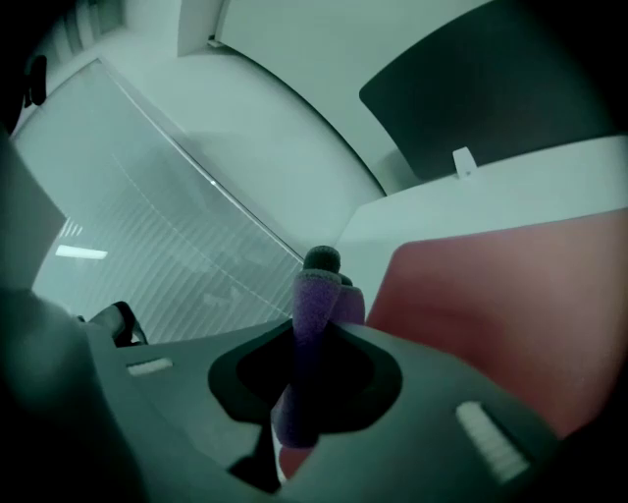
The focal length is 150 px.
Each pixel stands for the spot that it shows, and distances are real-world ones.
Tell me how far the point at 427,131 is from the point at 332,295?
329 millimetres

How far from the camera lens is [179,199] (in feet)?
0.944

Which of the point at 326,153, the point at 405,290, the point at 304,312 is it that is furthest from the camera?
the point at 326,153

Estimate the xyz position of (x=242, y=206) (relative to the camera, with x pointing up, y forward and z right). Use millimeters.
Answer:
(105, 360, -176)

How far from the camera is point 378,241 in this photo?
0.302 meters

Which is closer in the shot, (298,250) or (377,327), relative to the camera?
(377,327)

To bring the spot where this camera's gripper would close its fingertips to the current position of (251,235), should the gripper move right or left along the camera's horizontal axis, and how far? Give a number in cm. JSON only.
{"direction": "left", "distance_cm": 14.8}

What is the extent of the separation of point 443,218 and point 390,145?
343 millimetres

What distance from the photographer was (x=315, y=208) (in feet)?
1.430

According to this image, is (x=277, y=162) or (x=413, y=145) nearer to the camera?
(x=413, y=145)

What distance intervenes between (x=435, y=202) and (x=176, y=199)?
1.891 feet

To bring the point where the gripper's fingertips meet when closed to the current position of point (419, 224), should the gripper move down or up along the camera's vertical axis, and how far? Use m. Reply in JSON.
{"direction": "up", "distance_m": 0.095}

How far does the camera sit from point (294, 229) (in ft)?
1.311

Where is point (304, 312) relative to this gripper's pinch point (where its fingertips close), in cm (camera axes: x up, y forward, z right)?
(1.4, -2.3, 0.3)

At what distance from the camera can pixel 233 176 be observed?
12.97 inches

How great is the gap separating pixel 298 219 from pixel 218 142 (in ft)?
1.014

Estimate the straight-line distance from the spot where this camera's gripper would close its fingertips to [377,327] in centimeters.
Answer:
12.9

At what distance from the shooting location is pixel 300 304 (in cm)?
8.7

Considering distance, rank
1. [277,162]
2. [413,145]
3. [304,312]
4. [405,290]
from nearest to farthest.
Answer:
1. [304,312]
2. [405,290]
3. [413,145]
4. [277,162]

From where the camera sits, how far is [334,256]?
10.2 cm

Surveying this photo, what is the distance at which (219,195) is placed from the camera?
1.114 feet

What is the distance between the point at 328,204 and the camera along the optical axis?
46.0 cm

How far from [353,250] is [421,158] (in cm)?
25.2

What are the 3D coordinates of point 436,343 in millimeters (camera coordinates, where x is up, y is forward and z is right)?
(-100, 110, 130)

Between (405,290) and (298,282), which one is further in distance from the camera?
(405,290)

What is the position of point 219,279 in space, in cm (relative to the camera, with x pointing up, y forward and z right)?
(-8.0, 32.8, -22.5)

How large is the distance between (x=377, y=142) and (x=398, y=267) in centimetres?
43.5
